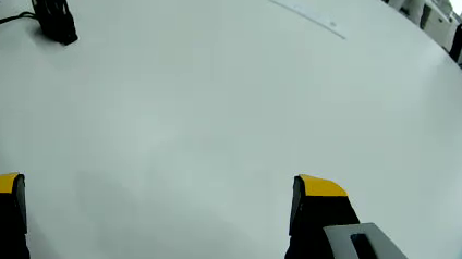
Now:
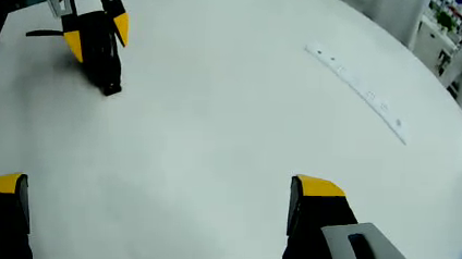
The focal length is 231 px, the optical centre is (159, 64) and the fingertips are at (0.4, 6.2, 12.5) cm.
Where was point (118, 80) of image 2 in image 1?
[75, 33]
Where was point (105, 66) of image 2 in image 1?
[60, 23]
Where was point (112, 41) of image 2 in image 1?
out of view
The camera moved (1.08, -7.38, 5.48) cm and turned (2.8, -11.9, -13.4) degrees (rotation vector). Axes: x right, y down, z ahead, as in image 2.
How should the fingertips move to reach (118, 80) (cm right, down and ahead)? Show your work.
Same point in image 1: (75, 33)
Lens distortion: too large to triangulate
Depth by eye ~ 30.4 cm
Right of the camera = (x - centre x) * depth / focal length = (118 - 159) * 30.4 / 231 = -5.4 cm
Down from the camera = (y - centre y) * depth / focal length = (80 - 64) * 30.4 / 231 = 2.1 cm
Offset = (right, down, depth) - fingertips = (-5.4, 2.1, 30.4) - (0.4, 6.2, 12.5) = (-5.8, -4.1, 17.9) cm
Between the fingers? no
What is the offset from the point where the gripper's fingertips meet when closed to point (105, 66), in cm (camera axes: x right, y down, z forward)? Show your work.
Same point in image 1: (60, 23)
Lens distortion: too large to triangulate
Depth by eye ~ 29.8 cm
Right of the camera ~ -7.2 cm
Down from the camera ~ 0.3 cm
Offset = (right, down, depth) - fingertips = (-7.2, 0.3, 29.8) - (0.4, 6.2, 12.5) = (-7.6, -5.9, 17.3) cm
Between the fingers? no
